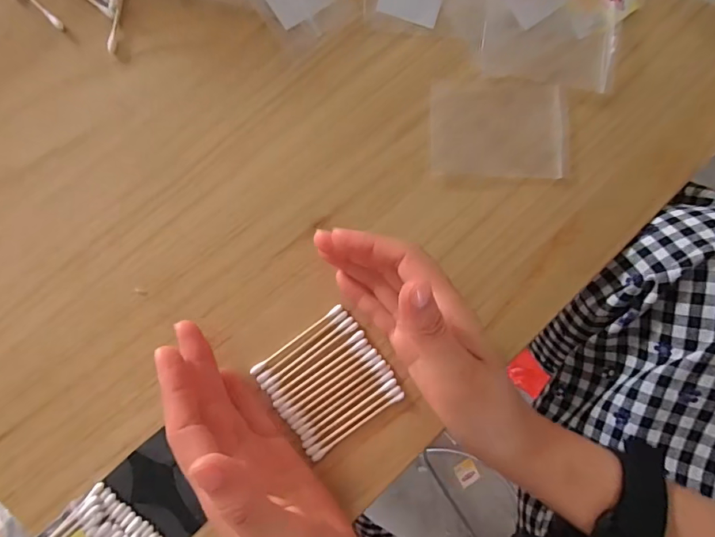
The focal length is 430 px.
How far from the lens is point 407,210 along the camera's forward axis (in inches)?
11.36

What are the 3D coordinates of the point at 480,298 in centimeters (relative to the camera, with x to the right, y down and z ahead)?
(8.2, 2.0, 28.9)

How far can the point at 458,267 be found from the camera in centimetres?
29.0

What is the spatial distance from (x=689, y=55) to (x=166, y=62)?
372mm

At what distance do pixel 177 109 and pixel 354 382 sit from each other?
0.678 ft

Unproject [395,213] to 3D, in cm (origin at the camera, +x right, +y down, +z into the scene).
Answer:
(2.5, -3.6, 28.8)

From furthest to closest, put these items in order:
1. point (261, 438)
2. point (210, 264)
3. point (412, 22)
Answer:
point (412, 22) → point (210, 264) → point (261, 438)

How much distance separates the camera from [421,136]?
0.960 feet

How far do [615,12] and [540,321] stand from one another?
0.754 ft

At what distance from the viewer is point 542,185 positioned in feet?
0.99

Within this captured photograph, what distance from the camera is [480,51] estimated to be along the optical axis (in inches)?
11.83

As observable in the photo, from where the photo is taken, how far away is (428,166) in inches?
11.49

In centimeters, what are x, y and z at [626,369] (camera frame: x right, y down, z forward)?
(19.1, 7.2, 30.9)

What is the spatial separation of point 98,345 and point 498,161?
28.0cm

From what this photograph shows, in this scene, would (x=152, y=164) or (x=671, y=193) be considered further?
(x=671, y=193)

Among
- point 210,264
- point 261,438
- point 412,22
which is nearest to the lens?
point 261,438

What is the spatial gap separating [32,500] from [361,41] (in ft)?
1.14

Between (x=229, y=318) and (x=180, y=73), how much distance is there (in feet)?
0.53

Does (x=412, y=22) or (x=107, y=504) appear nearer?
(x=107, y=504)

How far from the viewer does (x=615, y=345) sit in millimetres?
309

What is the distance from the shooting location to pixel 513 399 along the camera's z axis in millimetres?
218

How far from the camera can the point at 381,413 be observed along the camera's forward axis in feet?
0.90
